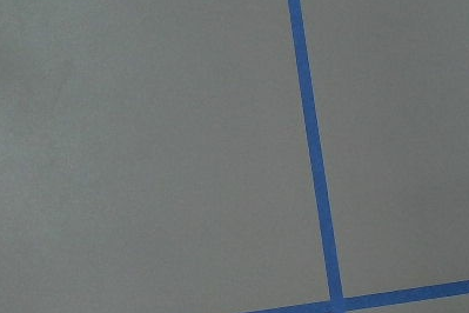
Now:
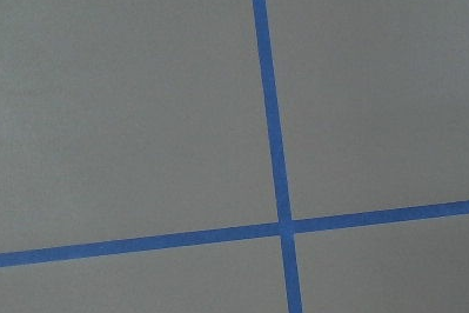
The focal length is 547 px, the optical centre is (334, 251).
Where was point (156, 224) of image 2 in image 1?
[213, 305]
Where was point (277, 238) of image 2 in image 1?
out of view
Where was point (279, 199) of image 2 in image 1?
[330, 277]
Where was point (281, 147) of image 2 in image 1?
[330, 226]
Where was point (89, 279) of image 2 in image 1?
out of view
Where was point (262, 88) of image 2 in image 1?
[310, 170]
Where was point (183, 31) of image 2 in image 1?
[234, 118]
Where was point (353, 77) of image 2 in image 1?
[398, 154]
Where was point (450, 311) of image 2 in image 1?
out of view
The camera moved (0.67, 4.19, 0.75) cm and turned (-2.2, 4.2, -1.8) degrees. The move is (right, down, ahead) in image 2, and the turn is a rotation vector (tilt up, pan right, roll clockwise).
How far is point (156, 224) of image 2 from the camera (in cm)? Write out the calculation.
In image 1: (213, 305)
Lens distortion: small
Without the rotation = (213, 305) rotated by (2.2, -4.2, 1.8) degrees = (169, 280)
Disparity in y = 280 - 224 = 56 px
Pixels from centre = 280 - 251 = 29 px
Depth = (focal length * move down - pixels from centre * move ahead) / disparity = (547 * 4.19 - 29 * 0.75) / 56 = (2291.93 - 21.75) / 56 = 2270.18 / 56 = 40.5 cm
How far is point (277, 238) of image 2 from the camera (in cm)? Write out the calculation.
In image 1: out of view, so can't triangulate
Depth: about 40.4 cm
